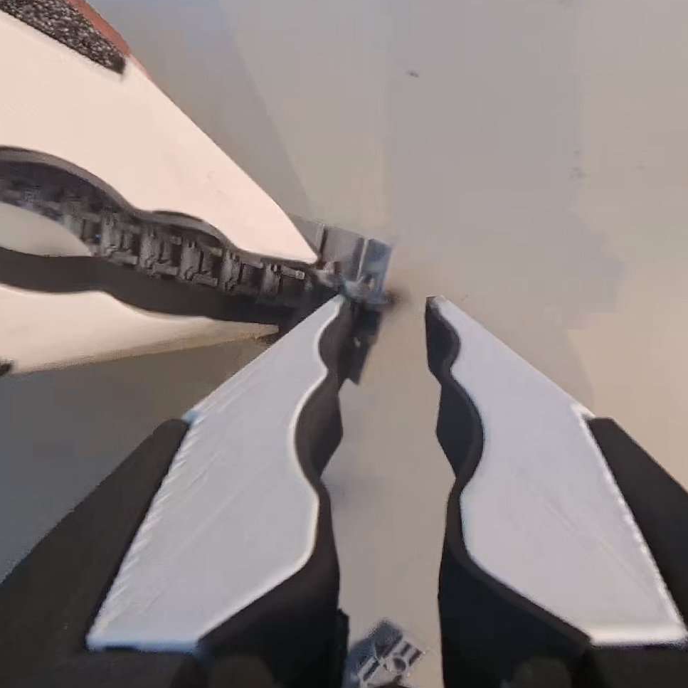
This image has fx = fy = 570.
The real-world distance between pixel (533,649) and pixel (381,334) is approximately 11.1 cm.
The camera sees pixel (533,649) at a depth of 6.4 cm.
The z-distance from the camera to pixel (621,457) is 8.3 cm.
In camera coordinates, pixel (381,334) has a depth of 16.8 cm.
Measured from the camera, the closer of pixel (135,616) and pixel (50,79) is pixel (135,616).
